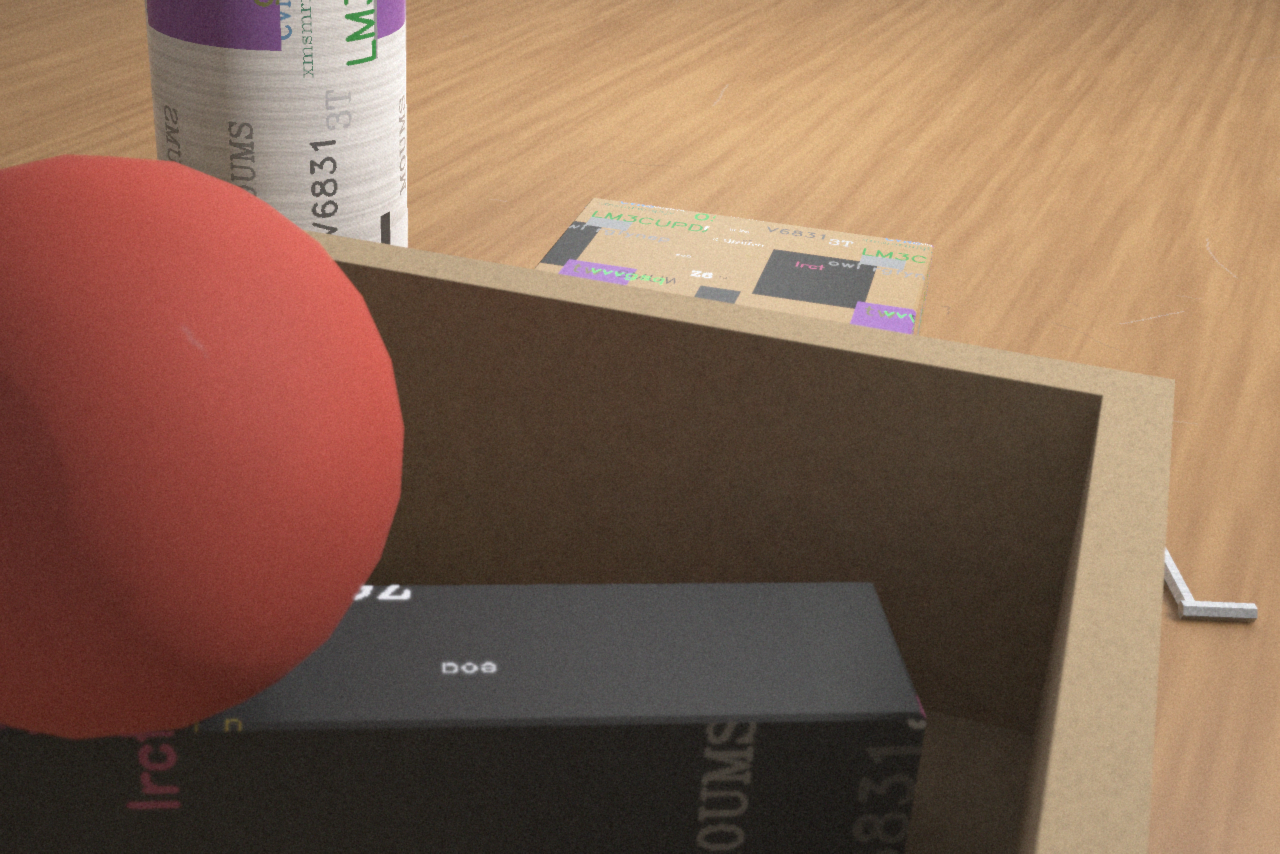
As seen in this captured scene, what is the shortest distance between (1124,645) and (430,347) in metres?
0.152

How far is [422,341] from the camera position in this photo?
1.054 feet

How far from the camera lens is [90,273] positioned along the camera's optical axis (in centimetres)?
19.4

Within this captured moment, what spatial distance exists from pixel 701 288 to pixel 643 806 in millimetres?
162

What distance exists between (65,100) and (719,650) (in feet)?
1.554

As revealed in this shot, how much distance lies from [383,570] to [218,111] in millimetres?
157

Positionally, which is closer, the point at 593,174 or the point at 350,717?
the point at 350,717

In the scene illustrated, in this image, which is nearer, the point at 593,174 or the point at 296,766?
the point at 296,766

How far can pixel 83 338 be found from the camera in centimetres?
19.1

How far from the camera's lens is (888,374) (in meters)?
0.295

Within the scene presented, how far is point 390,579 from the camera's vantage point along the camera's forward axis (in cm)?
34.9

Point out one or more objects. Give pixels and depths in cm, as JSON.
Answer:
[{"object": "hex key", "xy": [1203, 607], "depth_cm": 36.1}]

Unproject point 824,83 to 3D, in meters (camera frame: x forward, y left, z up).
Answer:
(0.719, -0.079, 0.147)

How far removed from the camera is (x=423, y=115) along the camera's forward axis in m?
0.648

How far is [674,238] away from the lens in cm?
41.2

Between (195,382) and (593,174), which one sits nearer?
(195,382)

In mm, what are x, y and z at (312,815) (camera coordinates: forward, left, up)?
(245, 48, -57)

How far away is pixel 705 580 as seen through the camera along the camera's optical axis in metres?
0.326
